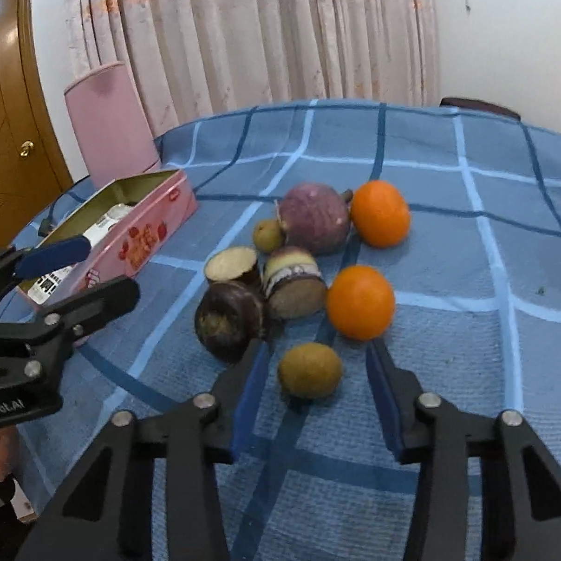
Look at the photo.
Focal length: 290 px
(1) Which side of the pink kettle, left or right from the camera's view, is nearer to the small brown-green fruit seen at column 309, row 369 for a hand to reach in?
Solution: right
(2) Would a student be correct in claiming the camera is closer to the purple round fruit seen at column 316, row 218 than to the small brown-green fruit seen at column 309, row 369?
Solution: no
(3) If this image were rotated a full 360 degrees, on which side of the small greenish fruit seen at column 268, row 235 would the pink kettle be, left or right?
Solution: left
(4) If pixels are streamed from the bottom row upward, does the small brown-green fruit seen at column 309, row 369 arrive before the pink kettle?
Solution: yes
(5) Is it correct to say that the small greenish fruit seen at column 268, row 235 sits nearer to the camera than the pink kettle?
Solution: yes
